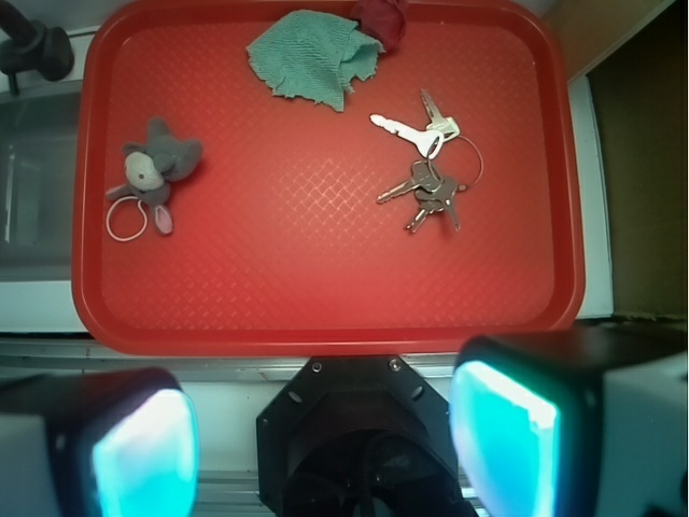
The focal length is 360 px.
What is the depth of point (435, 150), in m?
0.303
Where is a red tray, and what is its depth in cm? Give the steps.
Pixel: (323, 312)
Opposite edges: (76, 178), (576, 178)
Size in the image = 576 - 76 = 500 px
True size ~ 42.3 cm
Depth = focal length * true size / size in the image = 360 * 42.3 / 500 = 30.5 cm
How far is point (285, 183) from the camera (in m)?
0.300
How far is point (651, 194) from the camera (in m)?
0.270
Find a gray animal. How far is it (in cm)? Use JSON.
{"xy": [154, 170], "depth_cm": 25.9}
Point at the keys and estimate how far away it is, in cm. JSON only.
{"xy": [430, 172], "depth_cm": 30.1}
